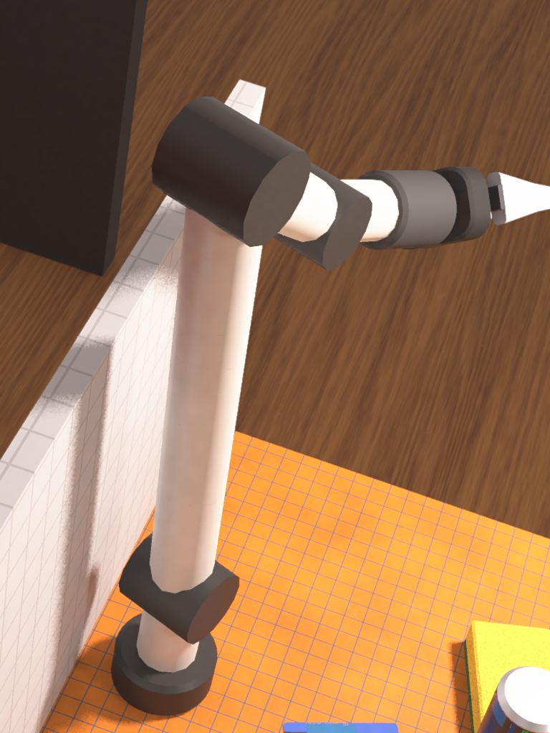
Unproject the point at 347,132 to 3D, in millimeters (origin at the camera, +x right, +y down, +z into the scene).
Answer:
(134, -431, 3017)

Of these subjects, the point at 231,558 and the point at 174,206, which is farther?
the point at 231,558

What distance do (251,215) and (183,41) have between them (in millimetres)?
2375

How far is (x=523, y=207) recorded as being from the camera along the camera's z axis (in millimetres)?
1242

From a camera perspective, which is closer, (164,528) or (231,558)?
(164,528)

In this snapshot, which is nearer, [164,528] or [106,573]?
[164,528]

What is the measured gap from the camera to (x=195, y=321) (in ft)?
3.02

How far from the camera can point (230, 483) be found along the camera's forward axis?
136.1cm

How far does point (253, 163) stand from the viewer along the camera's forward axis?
833 mm

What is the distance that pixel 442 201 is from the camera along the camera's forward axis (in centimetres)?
119.5

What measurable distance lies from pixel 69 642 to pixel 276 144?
0.47m

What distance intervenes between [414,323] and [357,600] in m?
1.40

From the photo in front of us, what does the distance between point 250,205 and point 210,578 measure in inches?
14.18

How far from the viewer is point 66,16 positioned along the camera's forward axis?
2317 mm

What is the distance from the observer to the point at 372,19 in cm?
331.8

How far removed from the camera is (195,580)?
1101 mm

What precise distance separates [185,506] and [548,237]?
1.95 m

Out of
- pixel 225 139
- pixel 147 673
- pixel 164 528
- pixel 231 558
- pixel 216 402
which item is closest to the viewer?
pixel 225 139

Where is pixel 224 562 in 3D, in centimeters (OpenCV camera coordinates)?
(-4.0, 15.5, 129.9)

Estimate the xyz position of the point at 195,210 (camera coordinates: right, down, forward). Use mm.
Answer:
(-42, -82, 862)

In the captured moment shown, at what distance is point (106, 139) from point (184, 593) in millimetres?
1428

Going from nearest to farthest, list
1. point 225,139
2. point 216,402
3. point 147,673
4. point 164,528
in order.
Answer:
1. point 225,139
2. point 216,402
3. point 164,528
4. point 147,673

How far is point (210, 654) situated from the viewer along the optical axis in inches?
46.82
